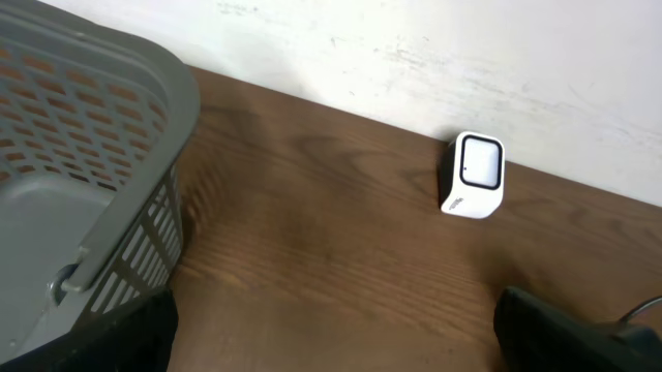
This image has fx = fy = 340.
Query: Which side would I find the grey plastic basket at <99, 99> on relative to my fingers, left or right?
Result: left
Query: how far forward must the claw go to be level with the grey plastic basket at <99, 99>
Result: 10.6 in
